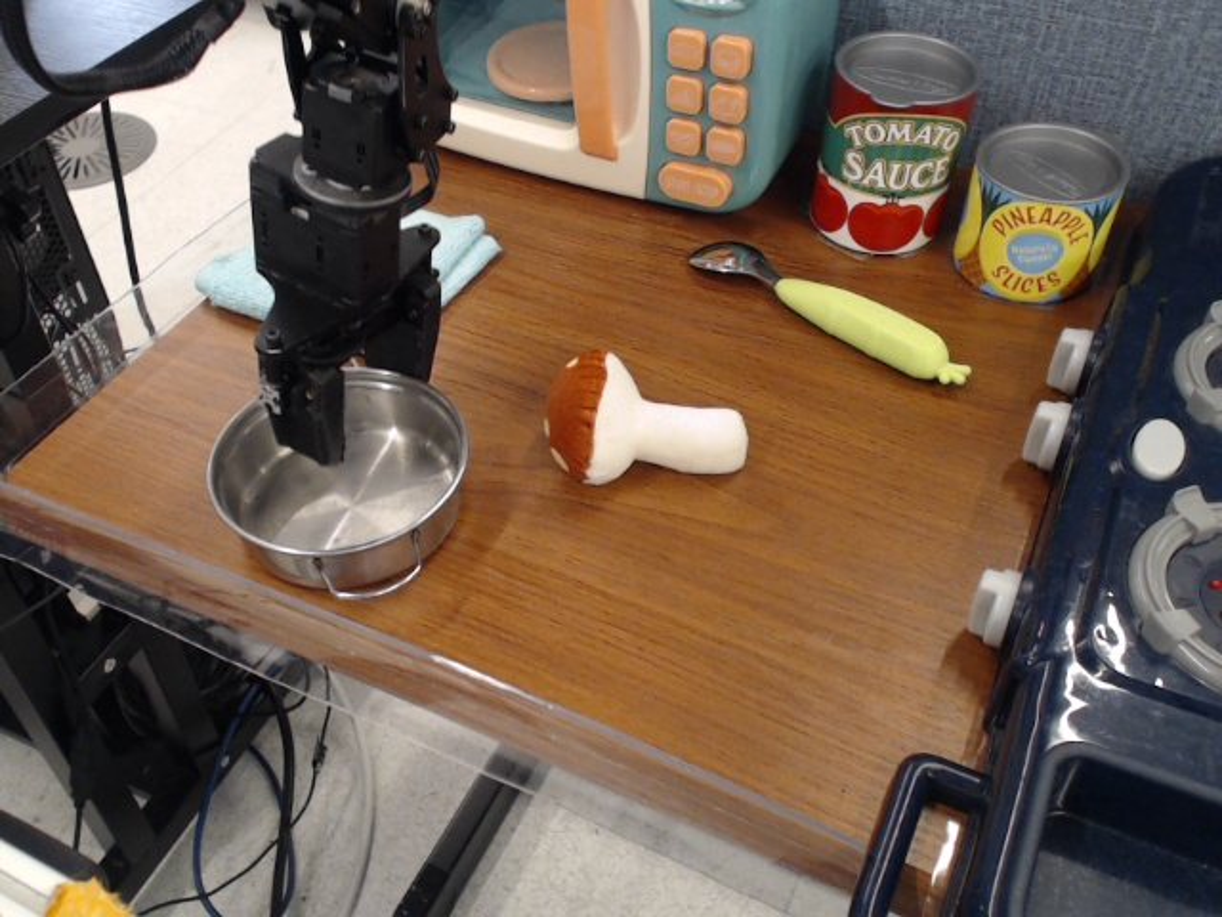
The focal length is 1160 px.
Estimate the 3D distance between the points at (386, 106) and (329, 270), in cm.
6.7
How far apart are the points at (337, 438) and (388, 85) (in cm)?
13.3
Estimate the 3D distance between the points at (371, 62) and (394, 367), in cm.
13.7
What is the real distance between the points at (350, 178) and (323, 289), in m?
0.047
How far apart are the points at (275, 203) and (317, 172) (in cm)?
2.4
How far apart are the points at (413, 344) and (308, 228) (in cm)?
8.0
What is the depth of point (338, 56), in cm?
38.7
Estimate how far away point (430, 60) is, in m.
0.376
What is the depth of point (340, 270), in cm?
41.0
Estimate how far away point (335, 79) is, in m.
0.374
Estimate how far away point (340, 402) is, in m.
0.428
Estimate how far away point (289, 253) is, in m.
0.417
